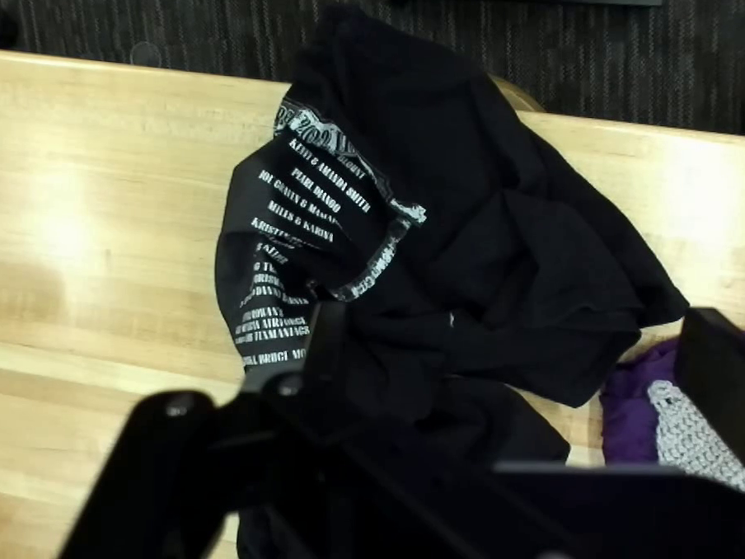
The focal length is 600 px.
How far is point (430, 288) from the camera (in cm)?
45.2
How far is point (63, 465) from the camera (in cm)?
58.5
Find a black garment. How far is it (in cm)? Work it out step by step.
Pixel: (409, 209)
Edges: (252, 155), (618, 356)
Size in pixels = √((618 − 252)² + (356 − 155)²) = 418 px
Actual size ≈ 30.6 cm
Distance from the camera = focal length × actual size ÷ size in pixels = 600 × 30.6 ÷ 418 = 43.9 cm
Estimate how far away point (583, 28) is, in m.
1.386
